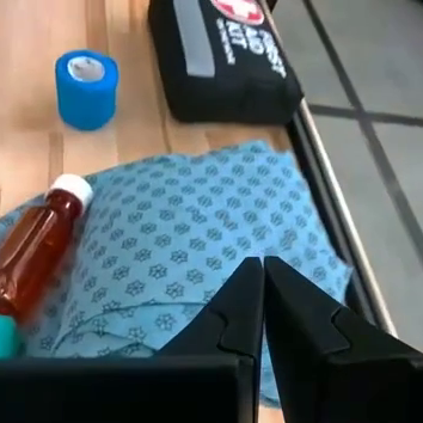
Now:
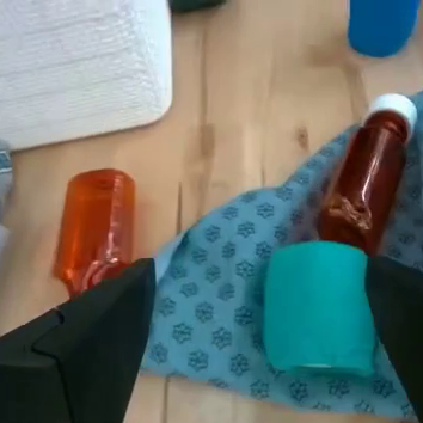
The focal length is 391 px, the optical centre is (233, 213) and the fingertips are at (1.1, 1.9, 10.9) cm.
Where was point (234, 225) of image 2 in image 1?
out of view
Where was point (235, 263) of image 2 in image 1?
out of view
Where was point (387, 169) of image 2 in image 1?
[47, 245]
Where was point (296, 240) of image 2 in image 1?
out of view
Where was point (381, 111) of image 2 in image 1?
[58, 190]
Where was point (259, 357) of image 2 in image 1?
out of view
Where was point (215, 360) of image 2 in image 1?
out of view
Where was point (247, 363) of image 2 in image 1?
out of view
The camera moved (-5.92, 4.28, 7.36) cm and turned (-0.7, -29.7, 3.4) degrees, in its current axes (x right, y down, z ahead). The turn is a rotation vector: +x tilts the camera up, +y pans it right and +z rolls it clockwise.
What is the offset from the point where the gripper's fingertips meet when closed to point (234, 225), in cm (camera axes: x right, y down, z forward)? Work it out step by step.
Match in image 1: out of view, so can't triangulate
Depth ≈ 20.8 cm
Right of the camera = (x − centre x) × depth / focal length = (234 − 233) × 20.8 / 391 = 0.1 cm
Down from the camera = (y − centre y) × depth / focal length = (225 − 213) × 20.8 / 391 = 0.6 cm
Offset = (right, down, depth) − fingertips = (0.1, 0.6, 20.8) − (1.1, 1.9, 10.9) = (-1.0, -1.3, 9.9) cm
Between the fingers? no
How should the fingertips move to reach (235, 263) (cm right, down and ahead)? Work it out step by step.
Match in image 1: out of view, so can't triangulate
Depth ≈ 19.6 cm
Right of the camera = (x − centre x) × depth / focal length = (235 − 233) × 19.6 / 391 = 0.1 cm
Down from the camera = (y − centre y) × depth / focal length = (263 − 213) × 19.6 / 391 = 2.5 cm
Offset = (right, down, depth) − fingertips = (0.1, 2.5, 19.6) − (1.1, 1.9, 10.9) = (-1.0, 0.6, 8.7) cm
Between the fingers? no
